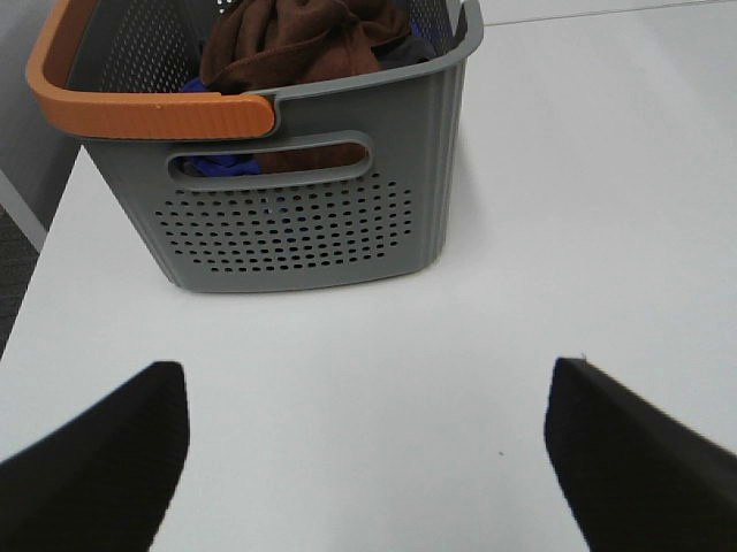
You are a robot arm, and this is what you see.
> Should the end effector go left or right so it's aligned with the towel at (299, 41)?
Left
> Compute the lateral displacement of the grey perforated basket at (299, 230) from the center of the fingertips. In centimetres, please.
Left: 4.2 centimetres
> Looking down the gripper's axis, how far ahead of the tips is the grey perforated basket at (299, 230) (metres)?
Around 0.269 metres
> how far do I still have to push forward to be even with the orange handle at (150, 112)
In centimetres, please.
Around 20.9 centimetres
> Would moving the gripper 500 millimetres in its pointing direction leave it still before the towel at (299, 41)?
No
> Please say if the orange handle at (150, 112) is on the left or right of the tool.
Left
